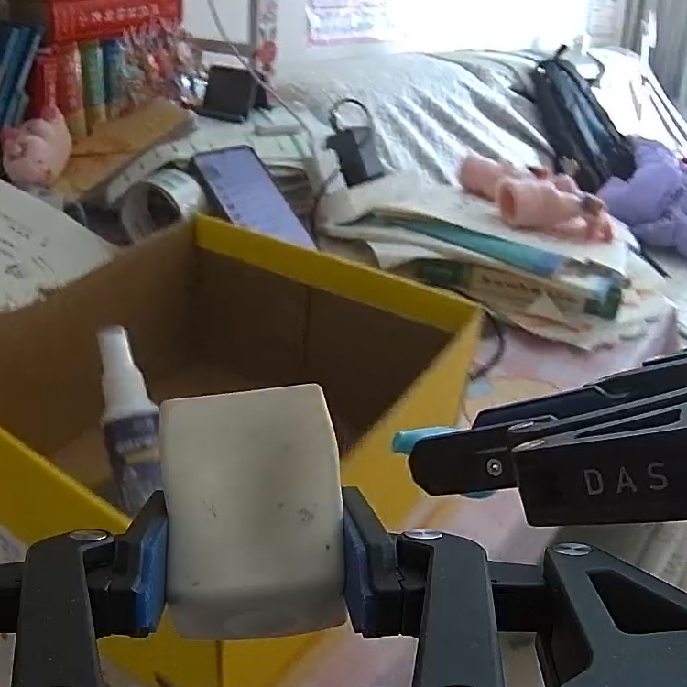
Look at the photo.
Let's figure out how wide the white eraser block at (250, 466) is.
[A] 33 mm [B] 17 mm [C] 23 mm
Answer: A
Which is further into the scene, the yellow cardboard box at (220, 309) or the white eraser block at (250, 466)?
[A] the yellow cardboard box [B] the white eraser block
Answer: A
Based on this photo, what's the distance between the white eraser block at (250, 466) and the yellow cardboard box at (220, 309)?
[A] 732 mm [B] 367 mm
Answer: B
